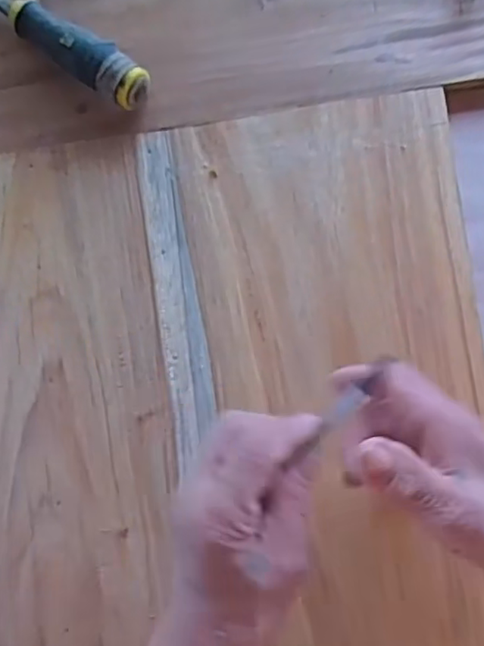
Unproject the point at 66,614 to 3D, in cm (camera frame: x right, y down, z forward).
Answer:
(-12.9, 21.4, 42.7)

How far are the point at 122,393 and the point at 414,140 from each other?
0.29 metres

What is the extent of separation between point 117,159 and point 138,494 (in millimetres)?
260

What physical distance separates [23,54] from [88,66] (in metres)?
0.09

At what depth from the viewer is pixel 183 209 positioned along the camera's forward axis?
0.47 metres

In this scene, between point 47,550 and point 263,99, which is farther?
point 263,99

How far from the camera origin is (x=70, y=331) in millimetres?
461

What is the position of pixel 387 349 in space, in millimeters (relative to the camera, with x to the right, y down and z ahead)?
(105, 20, 446)

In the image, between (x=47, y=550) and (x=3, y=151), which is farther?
(x=3, y=151)

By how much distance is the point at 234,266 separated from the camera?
0.46m

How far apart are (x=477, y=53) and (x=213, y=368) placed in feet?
1.02

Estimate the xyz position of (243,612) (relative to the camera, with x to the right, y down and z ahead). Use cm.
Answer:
(0.1, 14.8, 30.3)

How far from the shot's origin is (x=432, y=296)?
0.45 metres

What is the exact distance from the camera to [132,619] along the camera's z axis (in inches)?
16.51

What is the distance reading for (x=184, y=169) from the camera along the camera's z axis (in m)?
0.48

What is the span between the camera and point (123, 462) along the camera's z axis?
44.4cm

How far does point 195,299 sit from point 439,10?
0.28 metres

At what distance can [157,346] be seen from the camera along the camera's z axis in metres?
0.46

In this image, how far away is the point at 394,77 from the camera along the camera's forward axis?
480 mm

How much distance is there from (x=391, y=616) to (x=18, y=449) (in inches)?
11.67
